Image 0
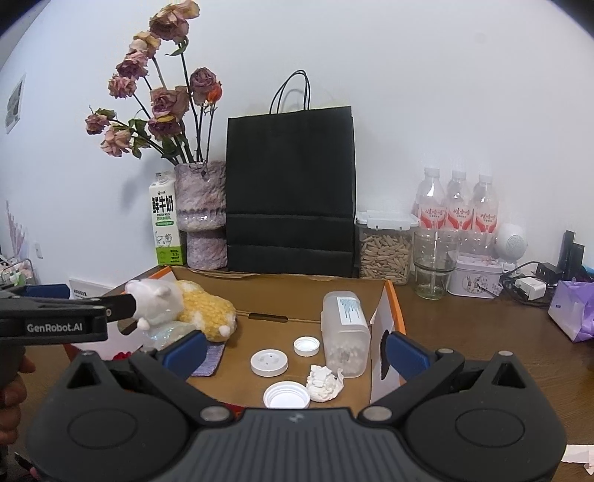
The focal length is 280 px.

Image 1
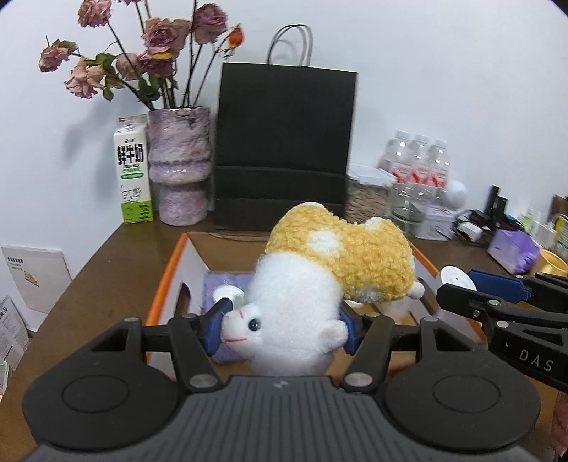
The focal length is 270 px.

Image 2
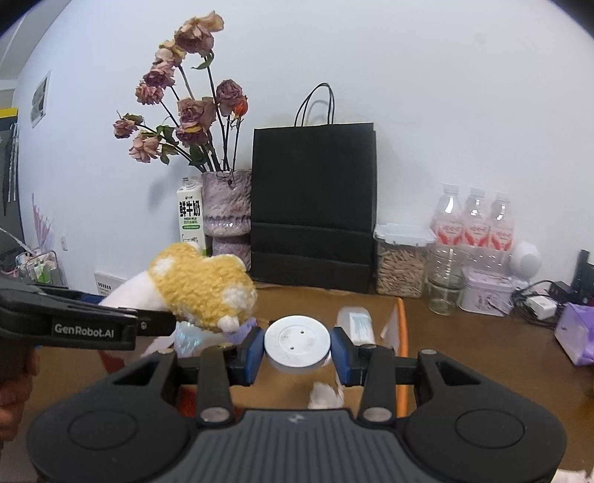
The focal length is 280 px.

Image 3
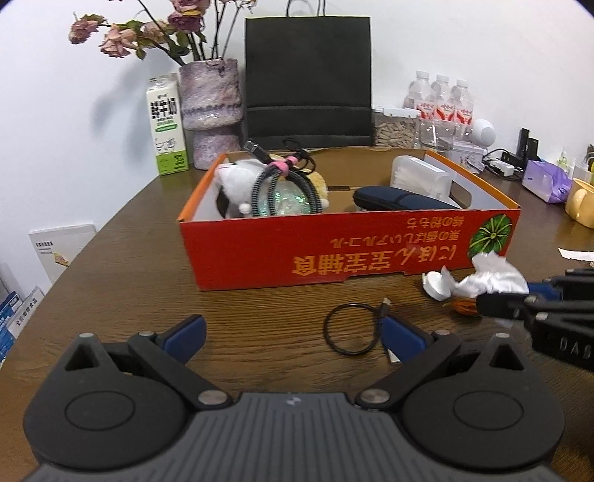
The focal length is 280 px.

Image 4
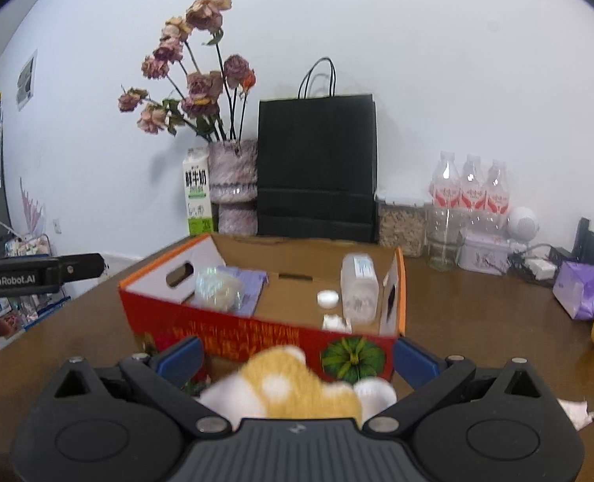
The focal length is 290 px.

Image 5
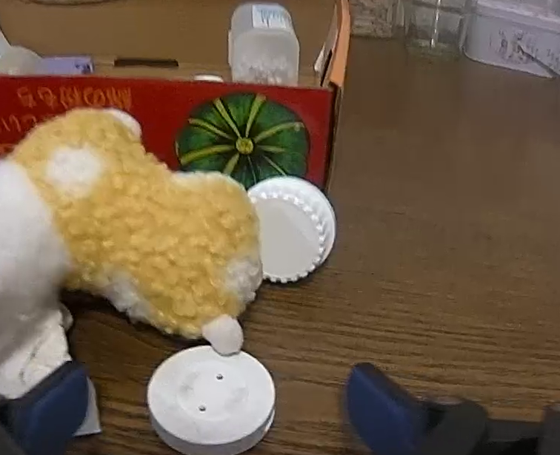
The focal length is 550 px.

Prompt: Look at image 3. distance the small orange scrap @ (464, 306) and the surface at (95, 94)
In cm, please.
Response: ~91.3 cm

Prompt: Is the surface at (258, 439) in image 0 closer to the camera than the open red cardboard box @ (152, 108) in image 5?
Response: yep

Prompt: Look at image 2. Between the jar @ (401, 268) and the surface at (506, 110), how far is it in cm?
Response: ~44.3 cm

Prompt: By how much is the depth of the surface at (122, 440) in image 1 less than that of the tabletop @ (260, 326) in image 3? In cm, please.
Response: 17.4 cm

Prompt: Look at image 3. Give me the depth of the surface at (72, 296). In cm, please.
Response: ~23.5 cm

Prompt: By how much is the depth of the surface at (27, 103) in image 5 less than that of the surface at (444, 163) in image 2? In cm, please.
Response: 26.2 cm

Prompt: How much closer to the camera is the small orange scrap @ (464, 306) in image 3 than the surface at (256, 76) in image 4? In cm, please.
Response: 48.3 cm

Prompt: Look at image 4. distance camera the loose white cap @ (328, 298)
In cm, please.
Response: ~40.5 cm

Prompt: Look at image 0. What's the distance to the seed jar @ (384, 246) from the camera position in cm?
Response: ~48.6 cm

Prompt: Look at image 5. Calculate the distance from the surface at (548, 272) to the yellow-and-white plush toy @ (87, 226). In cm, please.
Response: ~20.9 cm

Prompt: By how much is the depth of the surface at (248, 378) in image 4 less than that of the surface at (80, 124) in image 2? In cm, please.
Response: 67.7 cm

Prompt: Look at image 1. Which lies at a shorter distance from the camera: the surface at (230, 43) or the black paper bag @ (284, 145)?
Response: the surface at (230, 43)

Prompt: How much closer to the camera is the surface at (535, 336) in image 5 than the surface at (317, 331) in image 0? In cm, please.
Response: 15.3 cm

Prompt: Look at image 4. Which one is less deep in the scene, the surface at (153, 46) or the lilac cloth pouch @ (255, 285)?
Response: the lilac cloth pouch @ (255, 285)

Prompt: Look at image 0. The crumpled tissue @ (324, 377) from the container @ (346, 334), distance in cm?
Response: ~4.6 cm

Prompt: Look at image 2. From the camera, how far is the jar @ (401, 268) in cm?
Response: ~50.1 cm

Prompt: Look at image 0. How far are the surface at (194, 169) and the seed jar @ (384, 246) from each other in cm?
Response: ~40.6 cm

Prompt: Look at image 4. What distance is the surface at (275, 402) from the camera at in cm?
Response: ~17.6 cm

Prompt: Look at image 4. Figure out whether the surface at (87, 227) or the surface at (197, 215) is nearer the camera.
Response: the surface at (197, 215)

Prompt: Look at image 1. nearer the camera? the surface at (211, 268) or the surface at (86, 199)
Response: the surface at (211, 268)

